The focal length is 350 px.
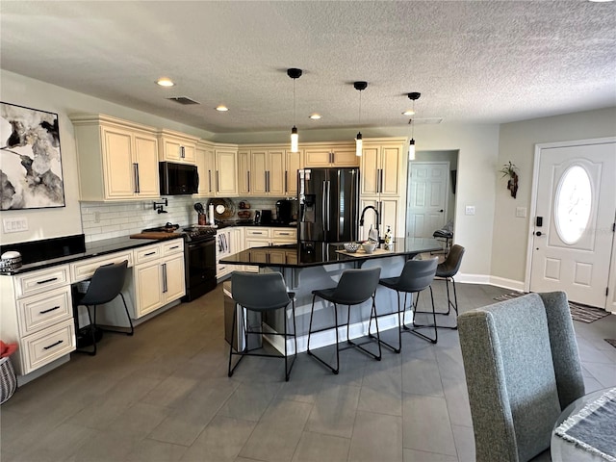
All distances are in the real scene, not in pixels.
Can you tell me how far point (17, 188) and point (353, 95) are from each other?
10.6 feet

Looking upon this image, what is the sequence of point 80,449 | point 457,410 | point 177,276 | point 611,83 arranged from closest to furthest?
point 80,449 → point 457,410 → point 611,83 → point 177,276

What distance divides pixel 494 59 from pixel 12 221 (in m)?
4.12

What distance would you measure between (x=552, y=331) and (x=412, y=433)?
3.70ft

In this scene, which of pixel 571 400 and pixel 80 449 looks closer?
pixel 571 400

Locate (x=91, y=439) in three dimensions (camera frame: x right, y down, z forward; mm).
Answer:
(-1289, 1243, 2115)

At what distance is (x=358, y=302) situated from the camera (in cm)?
288

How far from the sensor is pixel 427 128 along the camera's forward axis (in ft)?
18.3

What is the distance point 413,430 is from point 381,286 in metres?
1.60

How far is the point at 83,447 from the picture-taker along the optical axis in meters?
2.05

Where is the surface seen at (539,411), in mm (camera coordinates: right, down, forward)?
(887, 692, 1359)

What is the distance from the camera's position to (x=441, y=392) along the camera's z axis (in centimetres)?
262

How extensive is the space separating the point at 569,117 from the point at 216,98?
4.45m

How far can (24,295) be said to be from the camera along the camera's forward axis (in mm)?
2607

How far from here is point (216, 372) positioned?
113 inches

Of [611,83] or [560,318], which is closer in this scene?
[560,318]

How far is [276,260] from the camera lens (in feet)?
9.59

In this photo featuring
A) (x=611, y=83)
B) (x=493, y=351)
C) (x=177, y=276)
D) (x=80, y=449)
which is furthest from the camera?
(x=177, y=276)

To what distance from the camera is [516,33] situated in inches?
86.9

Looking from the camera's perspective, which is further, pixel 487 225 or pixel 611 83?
pixel 487 225

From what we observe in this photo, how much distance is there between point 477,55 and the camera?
2576mm

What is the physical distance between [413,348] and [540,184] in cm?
323

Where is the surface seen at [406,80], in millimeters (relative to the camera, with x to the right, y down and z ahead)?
(888, -1356, 3191)
